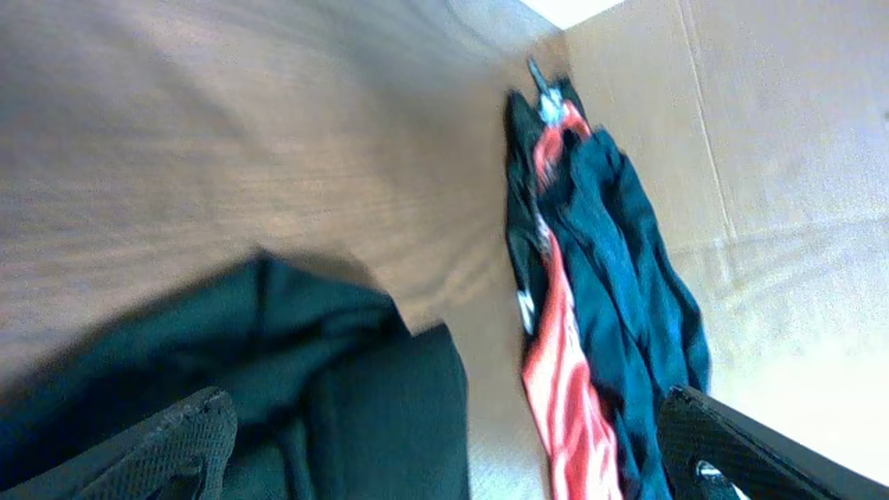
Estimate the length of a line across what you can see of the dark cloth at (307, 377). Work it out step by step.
Physical size ≈ 15.8 cm
Opposite edges: (52, 377), (464, 377)
Size in pixels = 464 - 52 = 412 px
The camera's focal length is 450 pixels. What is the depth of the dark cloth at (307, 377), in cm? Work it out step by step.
Distance from the camera = focal length × physical size / size in pixels = 450 × 15.8 / 412 = 17.3 cm
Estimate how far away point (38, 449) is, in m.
0.148
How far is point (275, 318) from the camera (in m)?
0.205
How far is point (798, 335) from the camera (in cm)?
64.5
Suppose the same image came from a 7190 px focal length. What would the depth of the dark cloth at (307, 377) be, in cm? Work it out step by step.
Distance from the camera = focal length × physical size / size in pixels = 7190 × 15.8 / 412 = 275.7 cm
